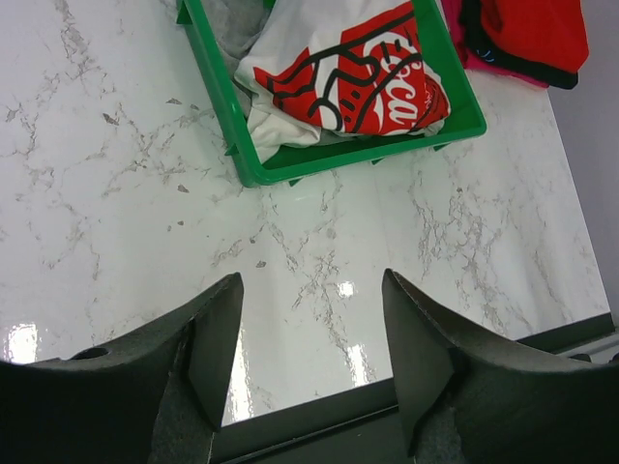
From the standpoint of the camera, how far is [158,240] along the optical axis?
1.102 feet

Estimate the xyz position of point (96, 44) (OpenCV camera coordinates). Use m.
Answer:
(-0.203, -0.176, 0.348)

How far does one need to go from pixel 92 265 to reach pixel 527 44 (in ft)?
2.22

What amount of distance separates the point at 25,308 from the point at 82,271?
0.148ft

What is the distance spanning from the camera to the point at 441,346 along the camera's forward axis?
80 mm

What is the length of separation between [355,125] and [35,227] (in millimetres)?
298

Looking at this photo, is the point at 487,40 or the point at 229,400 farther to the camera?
the point at 487,40

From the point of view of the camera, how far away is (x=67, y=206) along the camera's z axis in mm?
307

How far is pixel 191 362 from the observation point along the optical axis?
0.293ft

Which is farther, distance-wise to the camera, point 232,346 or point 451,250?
point 451,250

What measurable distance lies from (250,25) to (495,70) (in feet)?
1.52

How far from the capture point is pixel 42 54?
12.75 inches

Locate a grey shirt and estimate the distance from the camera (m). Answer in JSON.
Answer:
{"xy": [237, 24], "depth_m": 0.404}

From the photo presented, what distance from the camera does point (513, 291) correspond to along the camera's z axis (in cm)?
56.8

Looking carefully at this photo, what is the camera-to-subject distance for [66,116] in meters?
0.32

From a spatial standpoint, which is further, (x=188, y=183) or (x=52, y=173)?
(x=188, y=183)

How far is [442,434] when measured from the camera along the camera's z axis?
0.08 metres

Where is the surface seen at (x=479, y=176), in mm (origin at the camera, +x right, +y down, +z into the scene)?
(259, -90, 592)
